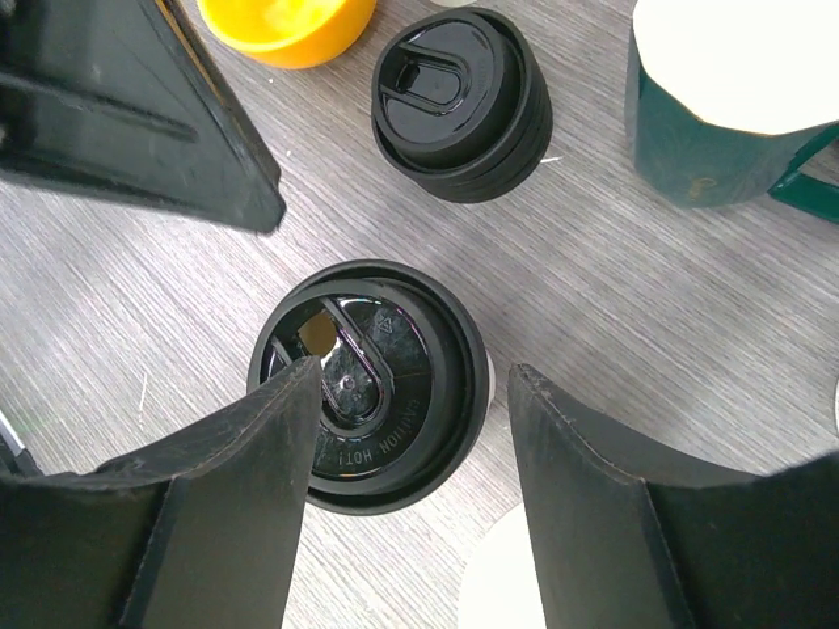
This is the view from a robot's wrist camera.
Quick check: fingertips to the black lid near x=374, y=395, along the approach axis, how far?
0.5 cm.

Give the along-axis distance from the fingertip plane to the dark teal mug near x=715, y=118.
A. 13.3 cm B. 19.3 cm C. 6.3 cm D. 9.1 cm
C

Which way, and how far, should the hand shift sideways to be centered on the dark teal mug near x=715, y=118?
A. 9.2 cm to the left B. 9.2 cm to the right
B

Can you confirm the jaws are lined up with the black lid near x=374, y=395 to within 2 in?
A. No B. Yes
B

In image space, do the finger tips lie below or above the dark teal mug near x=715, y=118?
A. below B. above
A

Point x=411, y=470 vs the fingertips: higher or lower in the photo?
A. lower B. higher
A

